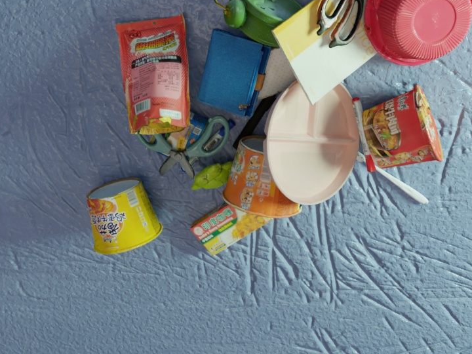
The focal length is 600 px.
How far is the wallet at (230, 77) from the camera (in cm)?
102.3
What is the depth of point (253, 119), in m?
1.117
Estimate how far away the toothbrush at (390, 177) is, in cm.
114.6
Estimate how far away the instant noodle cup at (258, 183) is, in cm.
110.2
